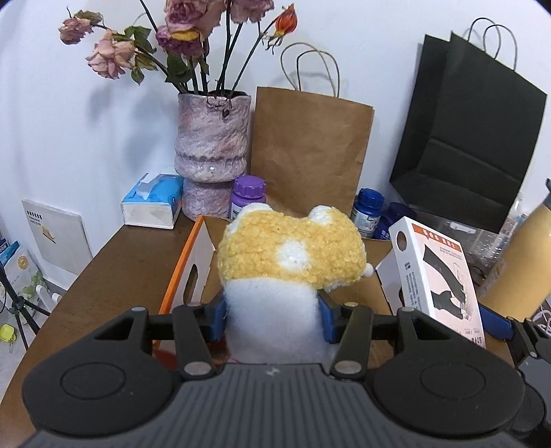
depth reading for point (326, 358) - 11.1 cm.
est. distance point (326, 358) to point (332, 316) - 2.5 cm.
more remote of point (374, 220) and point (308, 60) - Point (374, 220).
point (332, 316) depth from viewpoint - 10.5 cm.
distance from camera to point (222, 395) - 4.9 cm.
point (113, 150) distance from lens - 53.4 cm.
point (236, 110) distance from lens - 36.8 cm.
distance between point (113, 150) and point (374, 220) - 63.1 cm.
